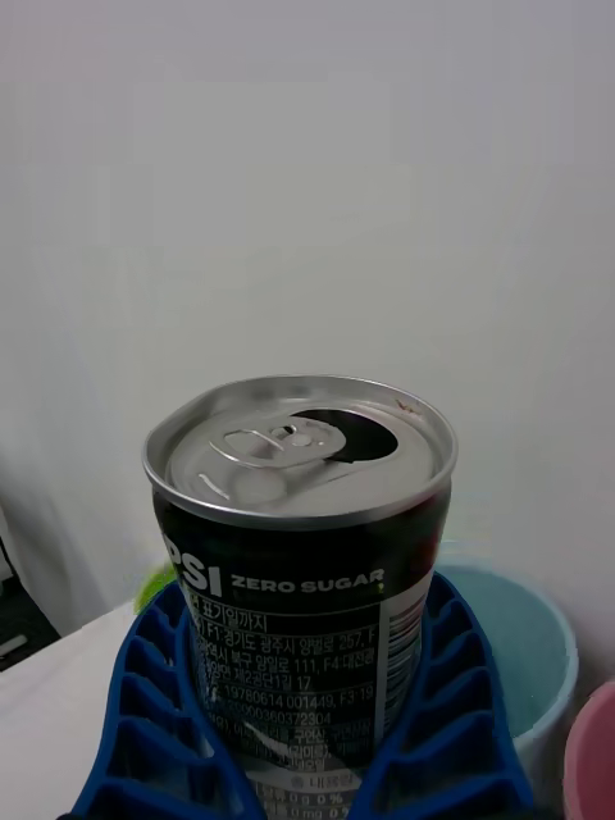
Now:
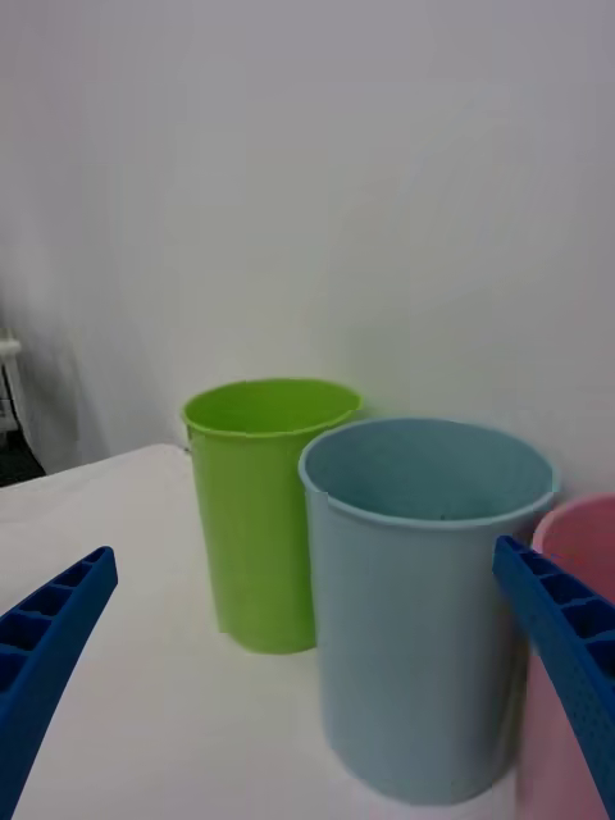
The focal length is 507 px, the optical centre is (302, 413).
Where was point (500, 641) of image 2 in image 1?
out of view
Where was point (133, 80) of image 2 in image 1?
[55, 240]
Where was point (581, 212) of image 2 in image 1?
[517, 330]
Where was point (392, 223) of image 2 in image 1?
[324, 356]
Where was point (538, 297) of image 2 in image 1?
[496, 423]
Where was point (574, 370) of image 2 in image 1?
[558, 500]
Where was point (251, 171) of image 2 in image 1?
[176, 315]
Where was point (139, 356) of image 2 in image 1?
[110, 500]
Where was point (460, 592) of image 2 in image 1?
out of view
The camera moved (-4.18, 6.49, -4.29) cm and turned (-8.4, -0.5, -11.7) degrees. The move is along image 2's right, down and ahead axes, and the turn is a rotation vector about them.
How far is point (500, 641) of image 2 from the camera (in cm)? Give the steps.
Same point in image 1: out of view, so can't triangulate
Estimated depth ≈ 29.2 cm
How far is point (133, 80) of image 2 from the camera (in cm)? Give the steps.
Same point in image 1: (55, 240)
Lens distortion: too large to triangulate
Estimated depth ≈ 74.9 cm
